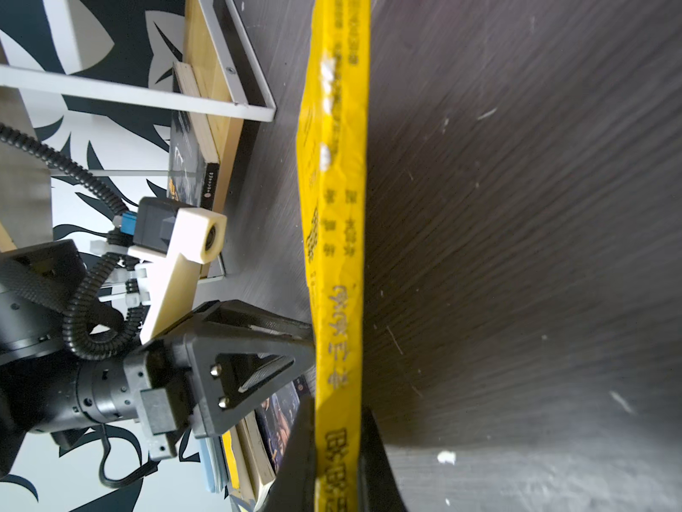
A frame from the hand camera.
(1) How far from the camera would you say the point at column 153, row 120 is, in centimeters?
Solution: 50.7cm
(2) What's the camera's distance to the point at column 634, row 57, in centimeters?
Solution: 7.4cm
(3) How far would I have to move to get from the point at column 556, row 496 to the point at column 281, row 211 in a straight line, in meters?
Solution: 0.237m
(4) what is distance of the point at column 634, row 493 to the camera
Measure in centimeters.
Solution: 8.2cm
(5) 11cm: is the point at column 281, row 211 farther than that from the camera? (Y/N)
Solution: Y
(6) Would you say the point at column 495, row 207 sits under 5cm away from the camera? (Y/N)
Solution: N
